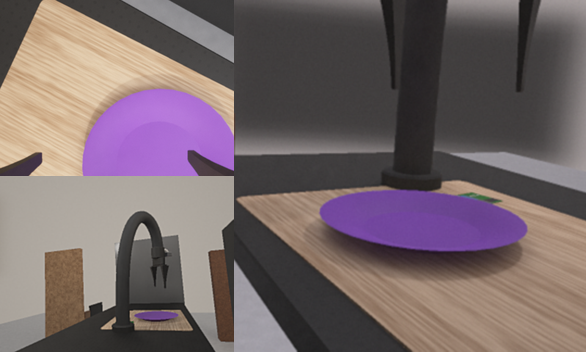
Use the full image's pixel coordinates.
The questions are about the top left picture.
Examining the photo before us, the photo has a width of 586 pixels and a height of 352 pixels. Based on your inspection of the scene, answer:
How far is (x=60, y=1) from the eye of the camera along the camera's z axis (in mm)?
315

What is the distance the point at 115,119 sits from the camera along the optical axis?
288 mm

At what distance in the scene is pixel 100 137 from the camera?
29.0 centimetres

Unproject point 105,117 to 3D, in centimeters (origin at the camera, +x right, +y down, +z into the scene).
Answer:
(-1.5, 3.9, 28.6)

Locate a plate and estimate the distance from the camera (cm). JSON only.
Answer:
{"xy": [154, 161], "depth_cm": 29.2}

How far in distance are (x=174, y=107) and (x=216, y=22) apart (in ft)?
2.794

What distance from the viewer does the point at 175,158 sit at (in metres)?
0.289

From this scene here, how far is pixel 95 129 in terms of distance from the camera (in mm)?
287

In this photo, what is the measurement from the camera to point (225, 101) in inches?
11.25

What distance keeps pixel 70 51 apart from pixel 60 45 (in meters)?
0.016

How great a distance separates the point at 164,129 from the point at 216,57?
12.1cm

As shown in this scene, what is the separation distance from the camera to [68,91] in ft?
1.019

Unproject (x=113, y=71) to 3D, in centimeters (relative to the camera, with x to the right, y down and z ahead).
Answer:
(-0.5, -2.3, 30.3)

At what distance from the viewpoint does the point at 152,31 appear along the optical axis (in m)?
0.300
